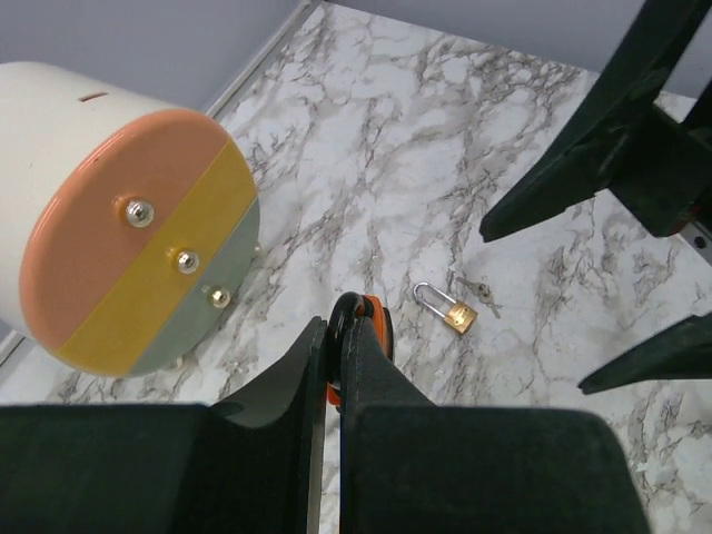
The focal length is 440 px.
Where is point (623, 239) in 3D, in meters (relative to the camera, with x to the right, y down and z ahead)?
(0.304, -0.038, 0.500)

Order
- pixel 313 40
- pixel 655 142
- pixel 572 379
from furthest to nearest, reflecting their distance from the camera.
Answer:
pixel 313 40 > pixel 572 379 > pixel 655 142

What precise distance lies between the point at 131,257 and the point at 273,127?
1.154ft

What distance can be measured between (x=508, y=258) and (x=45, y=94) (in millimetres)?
459

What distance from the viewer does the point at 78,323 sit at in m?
0.313

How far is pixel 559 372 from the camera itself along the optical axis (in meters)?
0.442

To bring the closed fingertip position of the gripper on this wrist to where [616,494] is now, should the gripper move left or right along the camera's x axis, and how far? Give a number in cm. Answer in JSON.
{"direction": "right", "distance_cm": 2.5}

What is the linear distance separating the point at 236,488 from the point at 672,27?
207mm

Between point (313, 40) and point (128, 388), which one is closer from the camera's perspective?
point (128, 388)

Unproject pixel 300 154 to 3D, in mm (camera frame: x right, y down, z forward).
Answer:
(-81, -162, 594)

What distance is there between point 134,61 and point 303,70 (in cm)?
24.3

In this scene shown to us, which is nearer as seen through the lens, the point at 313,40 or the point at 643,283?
the point at 643,283

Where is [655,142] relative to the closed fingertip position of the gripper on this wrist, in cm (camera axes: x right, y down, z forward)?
(14.2, -7.8, 4.8)

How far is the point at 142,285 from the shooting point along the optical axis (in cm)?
35.2

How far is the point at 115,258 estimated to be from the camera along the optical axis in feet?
1.044

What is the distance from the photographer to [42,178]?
27.4 cm

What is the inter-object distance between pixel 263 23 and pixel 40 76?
43.6cm

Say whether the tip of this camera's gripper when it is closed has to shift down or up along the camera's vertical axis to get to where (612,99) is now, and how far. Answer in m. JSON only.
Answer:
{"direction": "up", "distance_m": 0.090}

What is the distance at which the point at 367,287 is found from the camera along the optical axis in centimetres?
49.9

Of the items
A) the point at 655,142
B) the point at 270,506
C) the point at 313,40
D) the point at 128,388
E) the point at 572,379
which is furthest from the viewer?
the point at 313,40

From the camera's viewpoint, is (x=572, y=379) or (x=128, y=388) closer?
(x=572, y=379)

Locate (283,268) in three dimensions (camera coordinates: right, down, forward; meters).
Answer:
(-0.092, -0.005, 0.519)

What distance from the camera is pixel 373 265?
51.1 cm

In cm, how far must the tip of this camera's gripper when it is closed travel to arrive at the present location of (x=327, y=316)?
34.2

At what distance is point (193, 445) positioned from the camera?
0.105ft

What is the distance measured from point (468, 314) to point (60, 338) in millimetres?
364

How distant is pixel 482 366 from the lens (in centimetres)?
45.0
